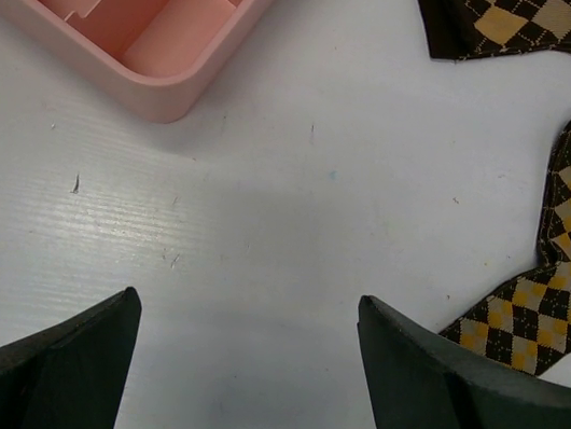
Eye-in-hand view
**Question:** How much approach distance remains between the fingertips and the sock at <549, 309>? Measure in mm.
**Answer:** 97

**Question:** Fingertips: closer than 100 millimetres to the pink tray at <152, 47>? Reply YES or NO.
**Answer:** NO

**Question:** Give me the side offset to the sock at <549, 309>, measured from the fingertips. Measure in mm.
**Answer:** right 230

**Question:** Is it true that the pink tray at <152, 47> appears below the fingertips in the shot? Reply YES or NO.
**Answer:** NO

